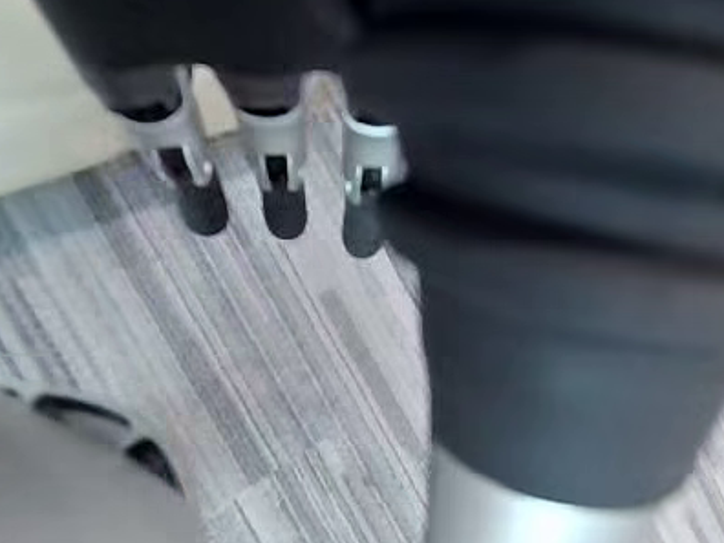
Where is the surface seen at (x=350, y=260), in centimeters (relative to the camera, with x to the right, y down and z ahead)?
(-1.6, -1.3, 75.3)

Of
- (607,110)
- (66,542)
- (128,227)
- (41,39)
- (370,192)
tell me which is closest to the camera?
(607,110)

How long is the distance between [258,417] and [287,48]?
597mm

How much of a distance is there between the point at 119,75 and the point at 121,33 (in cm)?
1.4

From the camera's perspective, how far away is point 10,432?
128 mm

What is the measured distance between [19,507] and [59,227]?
0.552 metres

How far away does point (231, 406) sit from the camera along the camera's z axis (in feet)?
2.020

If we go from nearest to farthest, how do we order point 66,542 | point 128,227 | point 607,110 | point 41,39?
point 607,110
point 66,542
point 41,39
point 128,227

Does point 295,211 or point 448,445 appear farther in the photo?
point 295,211

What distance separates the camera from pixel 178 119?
0.117 metres

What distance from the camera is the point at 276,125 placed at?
15.8cm

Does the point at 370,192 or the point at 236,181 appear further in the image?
the point at 236,181

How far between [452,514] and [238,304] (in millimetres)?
622

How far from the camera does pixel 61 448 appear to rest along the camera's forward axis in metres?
0.141

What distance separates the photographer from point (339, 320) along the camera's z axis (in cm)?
71.6

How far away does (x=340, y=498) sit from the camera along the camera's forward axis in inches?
25.14

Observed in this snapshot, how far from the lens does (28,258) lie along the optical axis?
57.1 centimetres

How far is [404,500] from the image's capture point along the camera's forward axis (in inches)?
26.62

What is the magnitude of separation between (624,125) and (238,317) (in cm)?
63.5

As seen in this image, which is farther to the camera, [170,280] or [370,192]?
[170,280]

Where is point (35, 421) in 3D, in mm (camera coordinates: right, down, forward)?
(-92, 42, 150)

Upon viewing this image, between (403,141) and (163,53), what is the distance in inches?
1.65

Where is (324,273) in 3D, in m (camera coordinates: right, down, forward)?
(-0.050, 0.004, 0.728)
